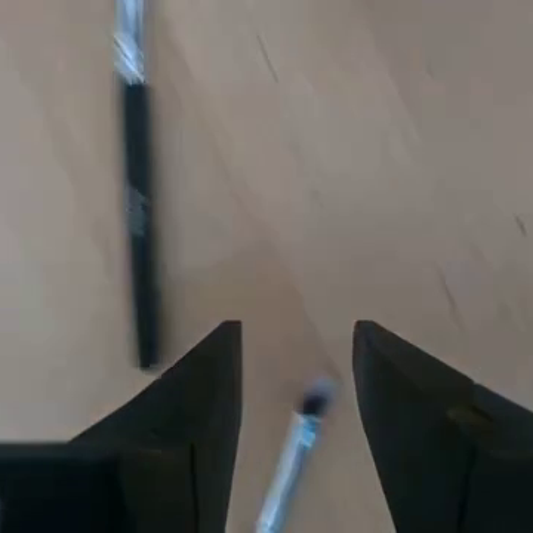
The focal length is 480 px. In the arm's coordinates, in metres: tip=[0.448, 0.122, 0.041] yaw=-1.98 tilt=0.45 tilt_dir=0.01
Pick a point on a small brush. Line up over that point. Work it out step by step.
Small brush: at (307, 416)
Spot straight below the gripper: (313, 336)
Offset right in the image ≈ -0.002 m
Offset up in the image ≈ -0.024 m
Image right, in the arm's axes = (cos(yaw), sin(yaw)) = (cos(-1.98), sin(-1.98)) = (-0.398, -0.917)
Image up, in the arm's axes = (-sin(yaw), cos(yaw)) = (0.917, -0.398)
Move = offset right * image right + offset up * image up = -0.002 * (-0.398, -0.917) + (-0.024) * (0.917, -0.398) = (-0.021, 0.011) m
Goal = tip + move = (0.448, 0.122) + (-0.021, 0.011) = (0.427, 0.133) m
Length of the move = sqrt((-0.021)^2 + 0.011^2) = 0.024 m
Lined up already (within 0.02 m)? 0.024 >= 0.02, so no
